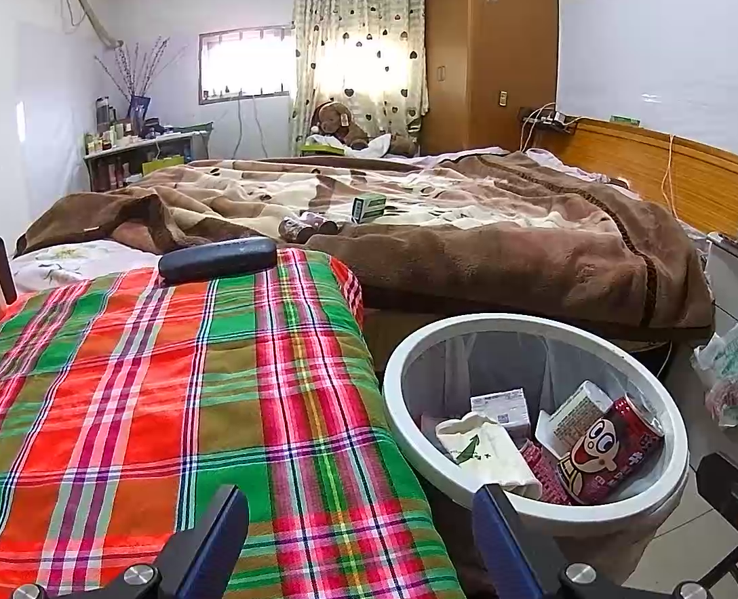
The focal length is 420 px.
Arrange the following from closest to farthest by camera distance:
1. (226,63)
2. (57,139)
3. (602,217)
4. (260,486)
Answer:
(260,486) < (602,217) < (57,139) < (226,63)

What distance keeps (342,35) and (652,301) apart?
2539 mm

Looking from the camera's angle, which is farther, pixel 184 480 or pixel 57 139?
pixel 57 139

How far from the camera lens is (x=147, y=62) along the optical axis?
2211 mm

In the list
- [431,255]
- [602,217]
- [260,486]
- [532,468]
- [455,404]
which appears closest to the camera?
[260,486]

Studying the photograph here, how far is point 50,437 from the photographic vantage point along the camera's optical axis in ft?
0.730

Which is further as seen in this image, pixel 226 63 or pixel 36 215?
pixel 226 63

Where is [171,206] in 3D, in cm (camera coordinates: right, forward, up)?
(-51.2, 100.4, 26.6)

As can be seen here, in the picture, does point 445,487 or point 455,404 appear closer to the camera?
point 445,487

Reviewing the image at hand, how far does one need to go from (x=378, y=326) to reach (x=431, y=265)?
0.143 meters

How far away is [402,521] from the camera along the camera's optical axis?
184mm

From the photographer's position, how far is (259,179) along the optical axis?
1406 mm

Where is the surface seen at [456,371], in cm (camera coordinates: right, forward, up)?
(8.2, 38.2, -6.6)

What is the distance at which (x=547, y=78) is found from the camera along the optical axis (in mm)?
1985

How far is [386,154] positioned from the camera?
8.345 ft

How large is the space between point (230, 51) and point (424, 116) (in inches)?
54.35

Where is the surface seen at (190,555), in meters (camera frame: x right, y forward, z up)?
(-0.039, 0.071, -0.053)

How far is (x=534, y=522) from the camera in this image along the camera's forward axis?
0.181 meters

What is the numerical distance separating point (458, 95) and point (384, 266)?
71.73 inches

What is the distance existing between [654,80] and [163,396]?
198.5 cm

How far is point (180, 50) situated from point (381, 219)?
93.70 inches

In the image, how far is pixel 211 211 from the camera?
1.022 metres

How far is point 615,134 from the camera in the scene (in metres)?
1.508
